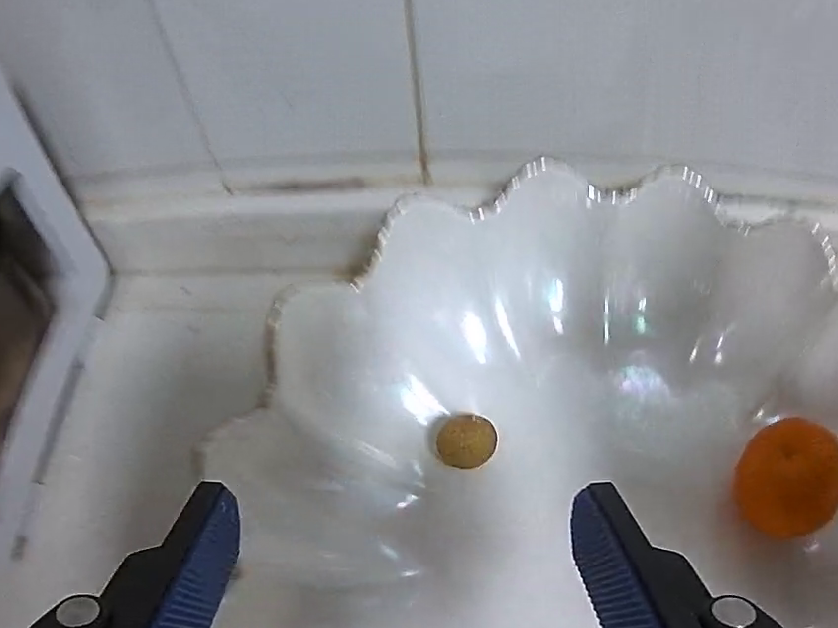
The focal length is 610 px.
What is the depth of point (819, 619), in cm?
17.8
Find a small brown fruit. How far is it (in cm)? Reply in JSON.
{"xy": [465, 440], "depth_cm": 23.0}
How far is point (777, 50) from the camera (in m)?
0.205
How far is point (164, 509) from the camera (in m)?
0.249
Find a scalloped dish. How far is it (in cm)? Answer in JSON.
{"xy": [610, 215], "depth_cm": 25.2}
